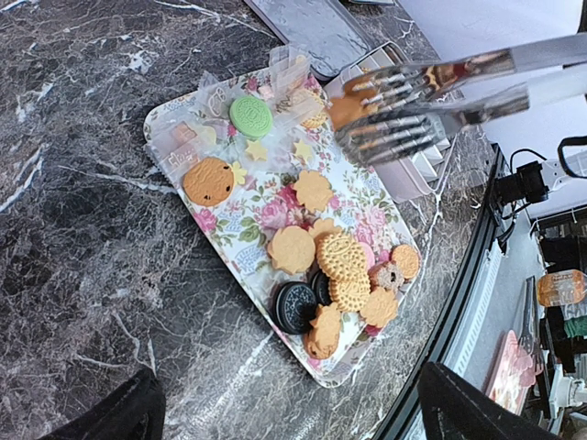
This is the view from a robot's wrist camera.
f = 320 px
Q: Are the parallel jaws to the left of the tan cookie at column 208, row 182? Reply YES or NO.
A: NO
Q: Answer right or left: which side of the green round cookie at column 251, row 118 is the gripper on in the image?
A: Right
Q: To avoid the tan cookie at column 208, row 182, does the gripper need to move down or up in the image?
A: Down
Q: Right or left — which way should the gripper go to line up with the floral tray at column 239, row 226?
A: Left
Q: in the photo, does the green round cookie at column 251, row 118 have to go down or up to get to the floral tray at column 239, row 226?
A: Down
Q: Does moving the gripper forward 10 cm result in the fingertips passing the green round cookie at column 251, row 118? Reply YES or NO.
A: NO
